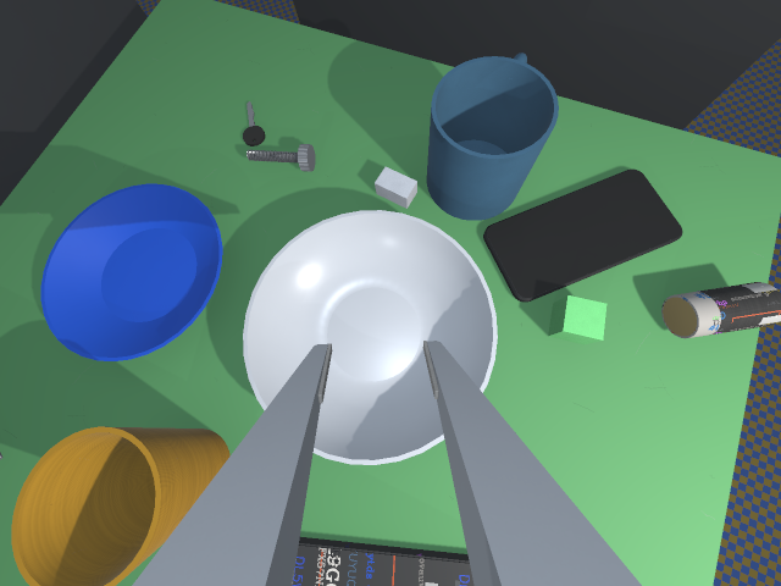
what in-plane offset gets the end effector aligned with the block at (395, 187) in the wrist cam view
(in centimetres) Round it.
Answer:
2 to the right, then 4 up
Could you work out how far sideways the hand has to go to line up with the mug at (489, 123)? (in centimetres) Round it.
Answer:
10 to the right
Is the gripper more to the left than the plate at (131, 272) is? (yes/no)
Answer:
no
